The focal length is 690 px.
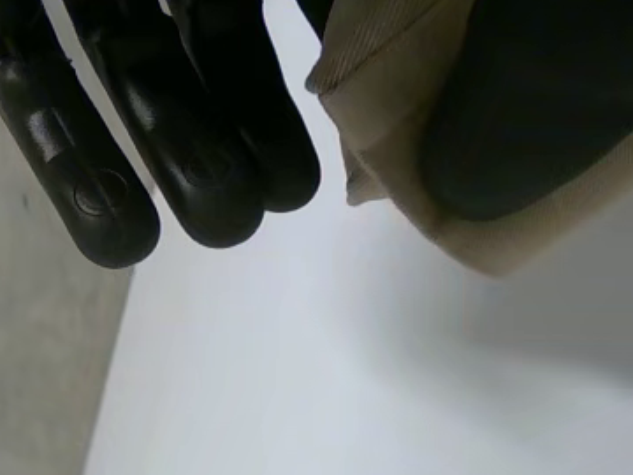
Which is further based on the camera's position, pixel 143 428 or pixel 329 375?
pixel 143 428

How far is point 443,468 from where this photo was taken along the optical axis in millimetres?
214

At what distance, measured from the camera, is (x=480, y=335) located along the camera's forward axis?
0.704 feet

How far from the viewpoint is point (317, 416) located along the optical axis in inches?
11.06

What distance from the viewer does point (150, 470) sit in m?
0.441

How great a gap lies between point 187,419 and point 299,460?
14.0cm

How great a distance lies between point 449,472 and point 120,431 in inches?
14.65

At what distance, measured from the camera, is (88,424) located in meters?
0.588

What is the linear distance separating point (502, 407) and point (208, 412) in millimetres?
216

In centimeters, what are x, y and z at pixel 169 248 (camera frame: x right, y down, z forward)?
(-11.1, 0.9, 51.7)

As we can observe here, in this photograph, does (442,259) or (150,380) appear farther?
(150,380)

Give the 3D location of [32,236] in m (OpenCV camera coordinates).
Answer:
(-0.231, -0.001, 0.555)

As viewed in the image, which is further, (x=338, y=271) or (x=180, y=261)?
(x=180, y=261)

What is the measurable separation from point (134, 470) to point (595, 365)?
0.374m

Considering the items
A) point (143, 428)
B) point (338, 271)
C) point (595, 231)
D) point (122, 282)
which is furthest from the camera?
point (122, 282)

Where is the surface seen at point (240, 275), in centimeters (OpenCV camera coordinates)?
(-4.3, 2.1, 38.3)

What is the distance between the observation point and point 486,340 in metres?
0.212

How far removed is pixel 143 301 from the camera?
0.547 metres

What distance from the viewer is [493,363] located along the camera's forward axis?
0.682ft

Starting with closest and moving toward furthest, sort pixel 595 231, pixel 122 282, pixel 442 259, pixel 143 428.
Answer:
pixel 595 231 → pixel 442 259 → pixel 143 428 → pixel 122 282

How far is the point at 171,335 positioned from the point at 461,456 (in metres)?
0.292

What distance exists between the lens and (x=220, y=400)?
0.368m

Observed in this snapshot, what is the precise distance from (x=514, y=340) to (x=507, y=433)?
27 millimetres
